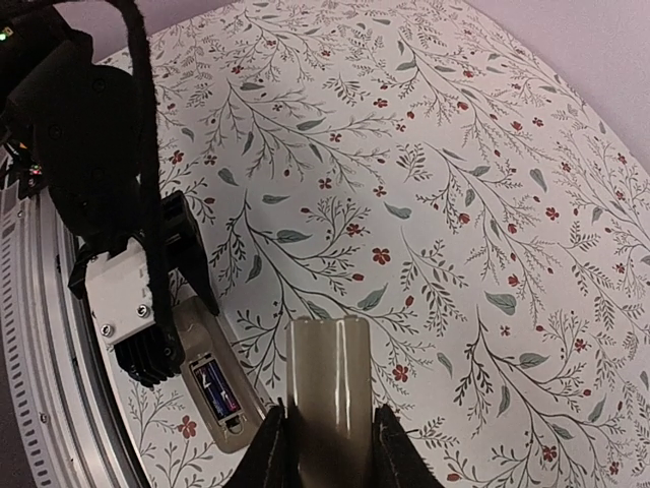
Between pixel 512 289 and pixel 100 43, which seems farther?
pixel 100 43

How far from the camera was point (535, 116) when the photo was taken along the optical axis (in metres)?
0.38

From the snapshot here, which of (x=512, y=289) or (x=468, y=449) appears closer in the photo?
(x=468, y=449)

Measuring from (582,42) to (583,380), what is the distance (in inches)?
18.43

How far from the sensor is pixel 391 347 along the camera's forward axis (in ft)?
0.90

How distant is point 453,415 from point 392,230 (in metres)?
0.17

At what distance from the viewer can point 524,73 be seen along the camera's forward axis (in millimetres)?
423

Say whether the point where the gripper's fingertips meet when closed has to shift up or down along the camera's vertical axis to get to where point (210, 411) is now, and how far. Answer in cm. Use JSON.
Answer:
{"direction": "down", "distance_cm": 8.1}

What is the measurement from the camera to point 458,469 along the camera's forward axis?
0.23 meters

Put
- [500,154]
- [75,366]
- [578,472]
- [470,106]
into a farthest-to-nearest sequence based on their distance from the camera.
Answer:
[470,106] → [500,154] → [75,366] → [578,472]

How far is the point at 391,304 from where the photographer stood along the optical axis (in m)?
0.29

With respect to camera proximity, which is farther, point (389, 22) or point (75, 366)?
point (389, 22)

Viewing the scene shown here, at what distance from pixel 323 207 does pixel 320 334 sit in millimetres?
246

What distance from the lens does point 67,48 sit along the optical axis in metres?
0.10

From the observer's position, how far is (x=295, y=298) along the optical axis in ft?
0.97

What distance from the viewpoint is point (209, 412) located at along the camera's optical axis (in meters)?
0.24

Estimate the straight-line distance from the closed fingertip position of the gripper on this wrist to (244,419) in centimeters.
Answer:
17.8

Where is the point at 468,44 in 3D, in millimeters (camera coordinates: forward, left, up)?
(452, -223, 309)

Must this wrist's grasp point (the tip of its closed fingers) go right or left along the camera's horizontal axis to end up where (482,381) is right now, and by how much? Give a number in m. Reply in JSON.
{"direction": "right", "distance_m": 0.130}

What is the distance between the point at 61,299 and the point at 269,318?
9.50 inches

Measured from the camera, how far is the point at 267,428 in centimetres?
7.7

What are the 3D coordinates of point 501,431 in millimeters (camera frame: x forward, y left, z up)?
(236, -147, -160)

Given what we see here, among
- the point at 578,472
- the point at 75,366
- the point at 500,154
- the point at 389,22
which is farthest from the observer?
the point at 389,22

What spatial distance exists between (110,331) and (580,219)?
1.437 feet

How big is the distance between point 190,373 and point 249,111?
0.987 feet

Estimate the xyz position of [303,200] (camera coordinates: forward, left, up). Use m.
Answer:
(0.336, 0.023, 0.040)

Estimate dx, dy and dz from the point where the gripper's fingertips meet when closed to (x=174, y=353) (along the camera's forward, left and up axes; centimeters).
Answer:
(7.3, 8.2, -0.7)
